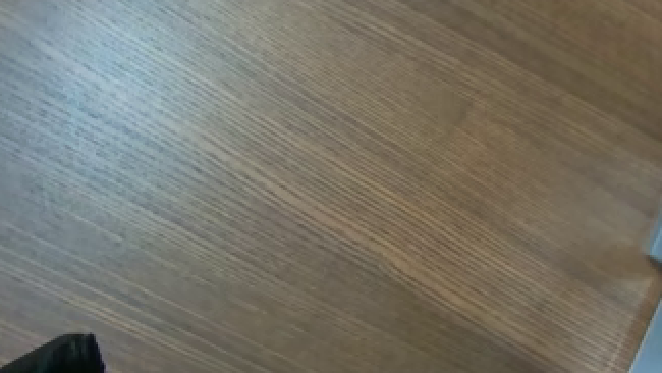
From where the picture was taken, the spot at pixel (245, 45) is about 34 cm away.
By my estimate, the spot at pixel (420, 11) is 35 cm from the camera.
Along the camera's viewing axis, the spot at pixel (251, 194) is 34 cm out.
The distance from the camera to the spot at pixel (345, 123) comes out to 34 cm.
